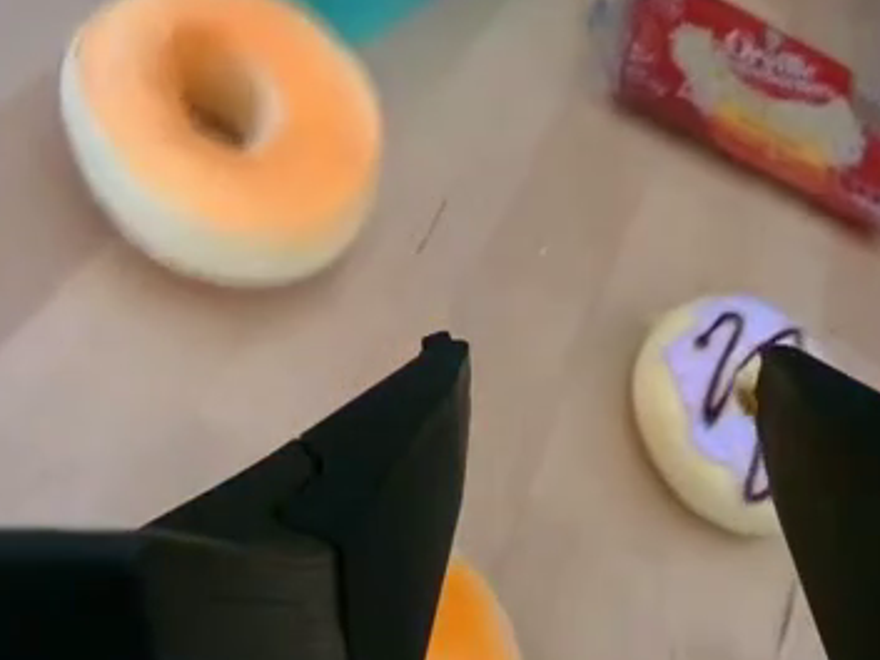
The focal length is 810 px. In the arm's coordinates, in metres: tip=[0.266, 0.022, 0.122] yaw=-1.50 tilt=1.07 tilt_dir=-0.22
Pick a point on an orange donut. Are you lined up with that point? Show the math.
Orange donut: pixel (467, 623)
Going straight down, the gripper lands at: (332, 592)
Error right in the image ≈ 0.025 m
Error up in the image ≈ -0.010 m
Image right, in the arm's axes = (cos(yaw), sin(yaw)) = (cos(-1.50), sin(-1.50)) = (0.071, -0.997)
Image up, in the arm's axes = (-sin(yaw), cos(yaw)) = (0.997, 0.071)
Move = error right × image right + error up × image up = 0.025 × (0.071, -0.997) + (-0.010) × (0.997, 0.071) = (-0.008, -0.026) m
Goal = tip + move = (0.266, 0.022) + (-0.008, -0.026) = (0.258, -0.004) m
Distance to move = √((-0.008)² + (-0.026)²) = 0.027 m
Lined up (within 0.02 m)? 0.027 ≥ 0.02, so no
